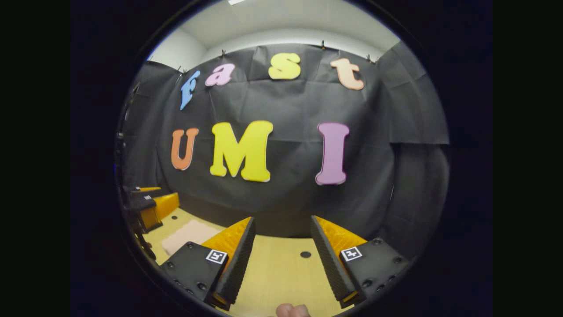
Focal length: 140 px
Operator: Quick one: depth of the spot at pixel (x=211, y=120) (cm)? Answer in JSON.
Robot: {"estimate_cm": 69.2}
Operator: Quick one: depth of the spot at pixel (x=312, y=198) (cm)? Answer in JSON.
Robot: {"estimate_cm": 67.1}
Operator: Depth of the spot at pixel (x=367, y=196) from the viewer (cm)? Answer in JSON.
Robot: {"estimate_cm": 64.8}
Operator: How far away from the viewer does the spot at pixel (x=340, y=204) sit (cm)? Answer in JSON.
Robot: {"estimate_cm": 66.4}
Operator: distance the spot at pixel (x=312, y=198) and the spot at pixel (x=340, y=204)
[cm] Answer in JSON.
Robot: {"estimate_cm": 15.0}
